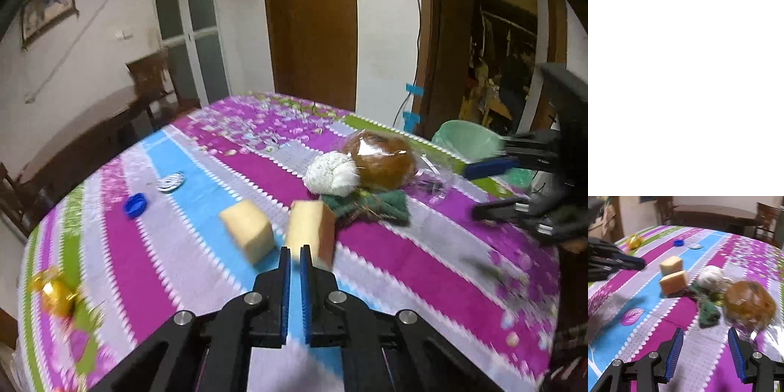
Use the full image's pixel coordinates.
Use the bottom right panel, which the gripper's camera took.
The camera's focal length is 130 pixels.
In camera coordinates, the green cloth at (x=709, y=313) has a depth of 19 cm.
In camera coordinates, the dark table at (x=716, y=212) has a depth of 105 cm.
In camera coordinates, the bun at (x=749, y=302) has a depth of 18 cm.
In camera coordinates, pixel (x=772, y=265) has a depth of 34 cm.
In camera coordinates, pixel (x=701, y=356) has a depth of 16 cm.
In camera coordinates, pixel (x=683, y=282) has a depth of 25 cm.
